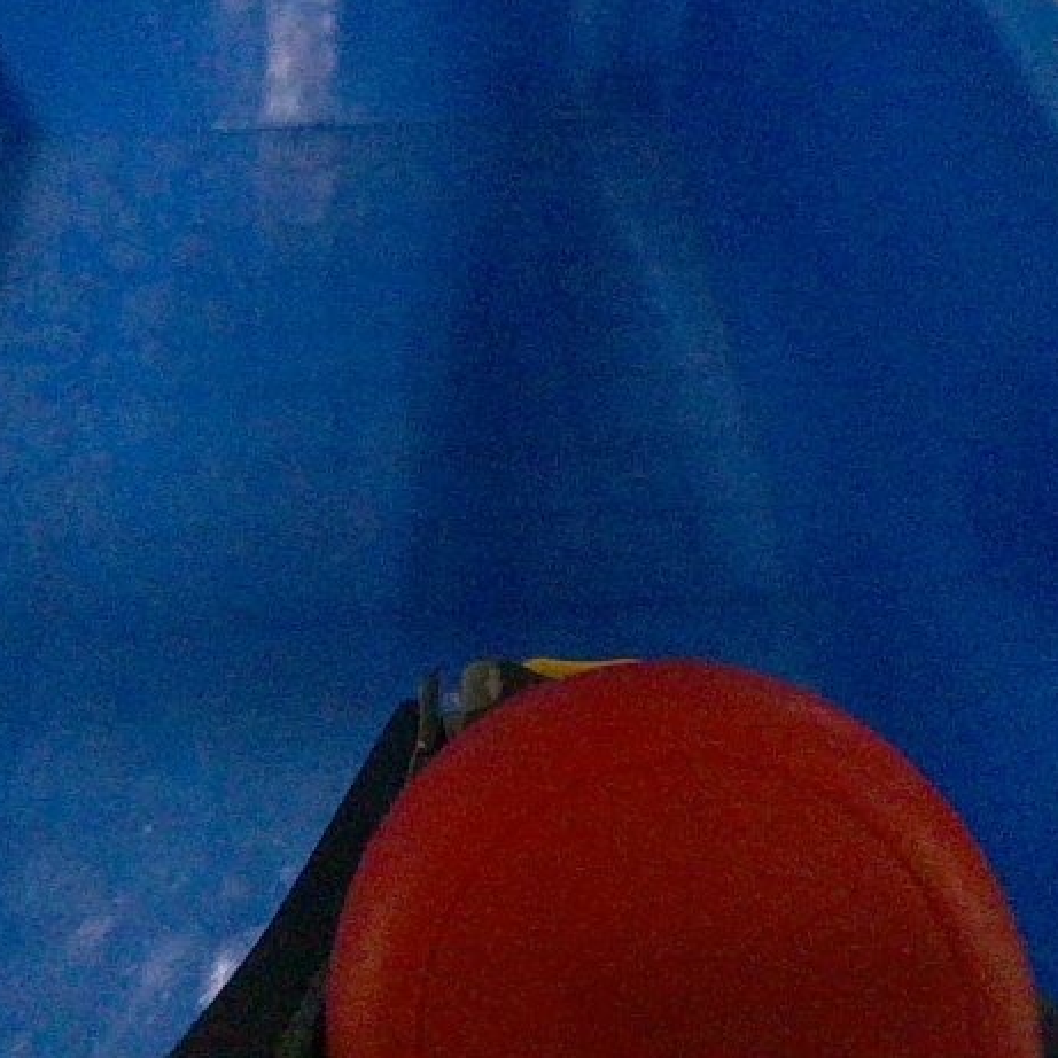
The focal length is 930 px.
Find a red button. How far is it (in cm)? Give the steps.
Position in the image: (687, 880)
Endpoints: (363, 860), (985, 860)
Apparent span = 985 - 363 = 622 px
True span ≈ 4.3 cm
Distance from the camera = focal length * true span / apparent span = 930 * 4.3 / 622 = 6.4 cm
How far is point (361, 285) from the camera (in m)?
0.385
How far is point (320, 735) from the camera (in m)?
0.289
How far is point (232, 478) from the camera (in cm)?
33.8
